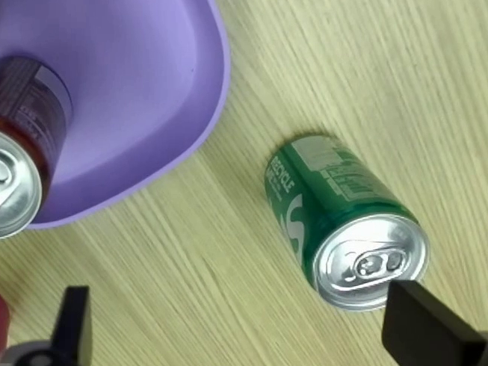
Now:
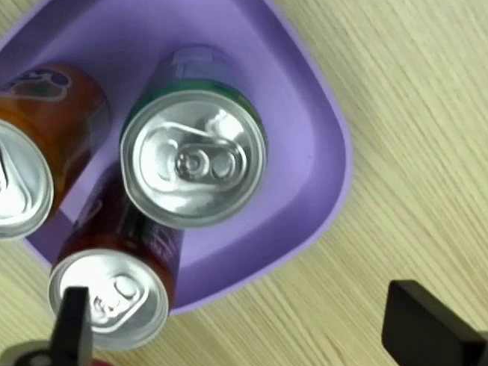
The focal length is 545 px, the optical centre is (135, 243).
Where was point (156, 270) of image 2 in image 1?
[30, 152]
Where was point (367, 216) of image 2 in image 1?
[243, 136]
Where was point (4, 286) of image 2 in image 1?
out of view
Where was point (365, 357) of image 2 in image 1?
[237, 280]
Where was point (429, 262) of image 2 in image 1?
hidden
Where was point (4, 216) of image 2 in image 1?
out of view
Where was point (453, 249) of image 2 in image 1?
hidden
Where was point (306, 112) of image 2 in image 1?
[191, 23]
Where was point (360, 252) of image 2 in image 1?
[236, 173]
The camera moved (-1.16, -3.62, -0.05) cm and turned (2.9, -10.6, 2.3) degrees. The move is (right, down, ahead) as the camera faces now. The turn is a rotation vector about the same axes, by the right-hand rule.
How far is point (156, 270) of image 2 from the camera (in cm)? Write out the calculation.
In image 1: (30, 152)
Lens distortion: small
With the camera's turn undone = (30, 152) rotated by (-2.9, 10.6, -2.3) degrees = (130, 184)
Disparity in y = 184 - 270 = -86 px
Pixels from centre = 184 - 243 = -59 px
Depth = (focal length * move down - pixels from centre * move ahead) / disparity = (545 * (-3.62) - (-59) * (-0.05)) / (-86) = (-1972.9 - 2.95) / (-86) = -1975.85 / (-86) = 23.0 cm
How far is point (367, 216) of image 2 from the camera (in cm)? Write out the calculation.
In image 1: (243, 136)
Lens distortion: small
With the camera's turn undone = (243, 136) rotated by (-2.9, 10.6, -2.3) degrees = (347, 153)
Disparity in y = 153 - 216 = -63 px
Pixels from centre = 153 - 243 = -90 px
Depth = (focal length * move down - pixels from centre * move ahead) / disparity = (545 * (-3.62) - (-90) * (-0.05)) / (-63) = (-1972.9 - 4.5) / (-63) = -1977.4 / (-63) = 31.4 cm
